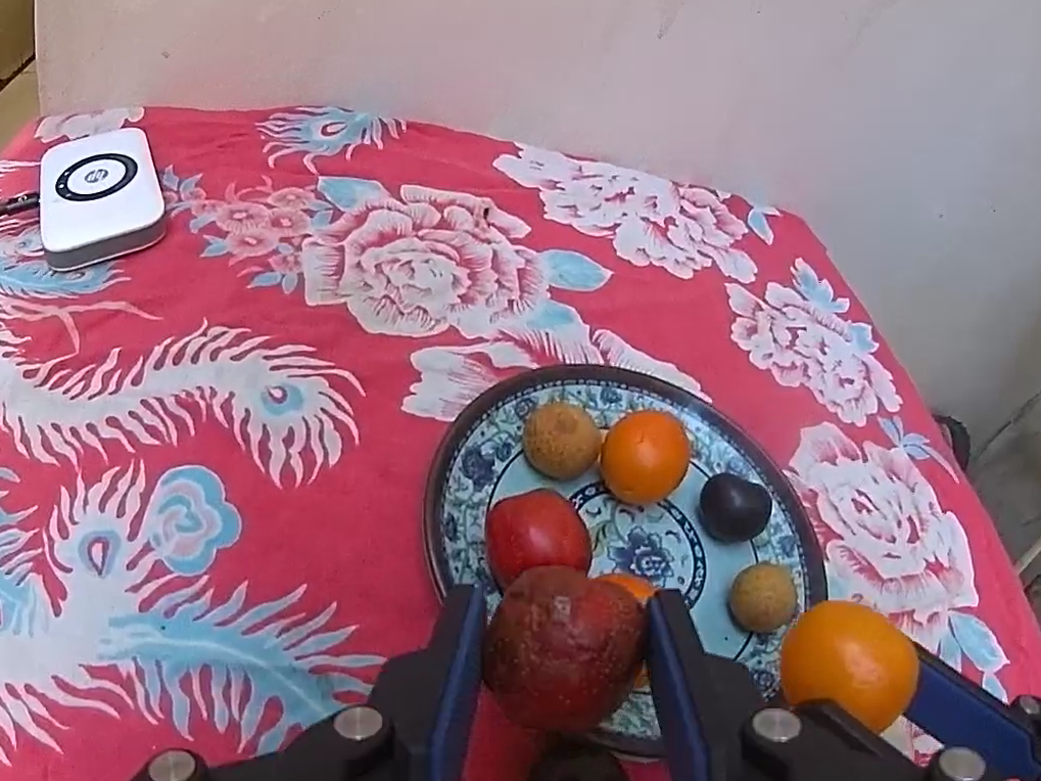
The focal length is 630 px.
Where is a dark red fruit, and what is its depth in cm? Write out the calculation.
Location: (536, 527)
Edges: (487, 545), (585, 525)
Size in the image = √((585 − 487)² + (545 − 525)²) = 100 px
Real size ≈ 2.8 cm
Depth = focal length × real size / size in the image = 630 × 2.8 / 100 = 17.6 cm
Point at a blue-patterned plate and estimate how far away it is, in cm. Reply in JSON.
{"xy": [480, 467], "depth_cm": 20.8}
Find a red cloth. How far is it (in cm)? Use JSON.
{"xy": [145, 480], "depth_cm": 16.6}
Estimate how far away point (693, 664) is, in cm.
9.2
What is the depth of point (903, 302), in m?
0.580
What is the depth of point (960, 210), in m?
0.480
